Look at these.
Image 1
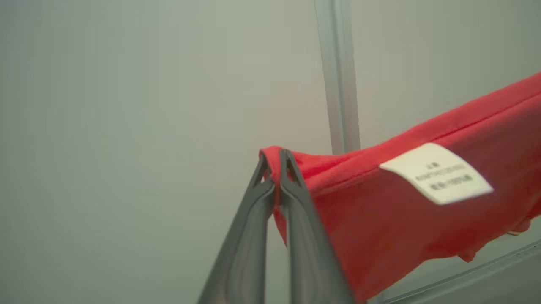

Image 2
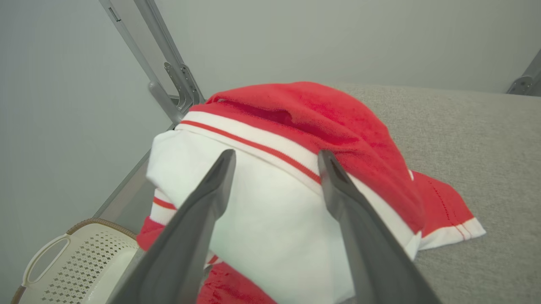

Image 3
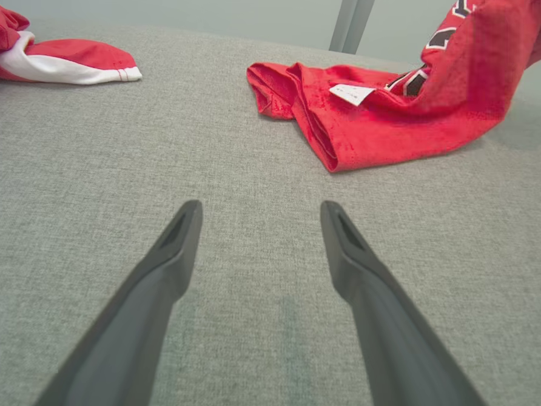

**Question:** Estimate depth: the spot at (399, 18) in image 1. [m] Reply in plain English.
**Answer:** The z-distance from the camera to the spot at (399, 18) in image 1 is 0.35 m.

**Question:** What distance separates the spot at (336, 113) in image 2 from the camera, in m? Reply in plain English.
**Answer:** Measured from the camera, the spot at (336, 113) in image 2 is 0.12 m away.

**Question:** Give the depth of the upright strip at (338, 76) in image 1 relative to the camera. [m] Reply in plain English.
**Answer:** The upright strip at (338, 76) in image 1 is at a depth of 0.36 m.

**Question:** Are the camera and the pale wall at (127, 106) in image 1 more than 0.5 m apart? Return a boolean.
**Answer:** false

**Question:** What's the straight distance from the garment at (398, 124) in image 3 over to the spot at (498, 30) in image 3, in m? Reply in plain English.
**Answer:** The straight-line distance between the garment at (398, 124) in image 3 and the spot at (498, 30) in image 3 is 0.09 m.

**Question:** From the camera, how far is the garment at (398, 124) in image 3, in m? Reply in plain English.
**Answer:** Seen from the camera, the garment at (398, 124) in image 3 lies at a depth of 0.22 m.

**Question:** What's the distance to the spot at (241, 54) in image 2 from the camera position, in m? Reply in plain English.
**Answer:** As far as I can tell, the spot at (241, 54) in image 2 is 0.57 m from the camera.

